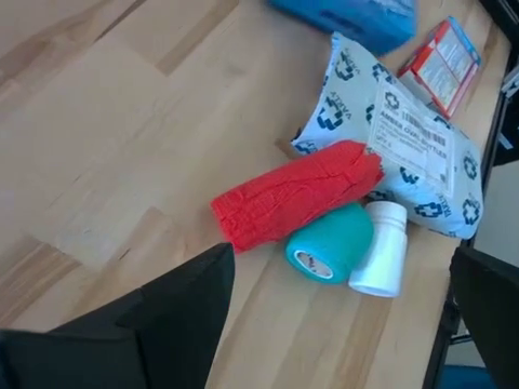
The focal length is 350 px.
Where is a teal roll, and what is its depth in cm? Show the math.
Pixel: (328, 246)
Edge pixels: (297, 269), (372, 225)
Size in the image = √((372 − 297)² + (269 − 225)²) = 87 px
True size ≈ 6.3 cm
Depth = focal length × true size ÷ size in the image = 350 × 6.3 ÷ 87 = 25.3 cm
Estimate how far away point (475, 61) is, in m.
0.44
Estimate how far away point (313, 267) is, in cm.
25.1
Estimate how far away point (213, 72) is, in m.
0.26
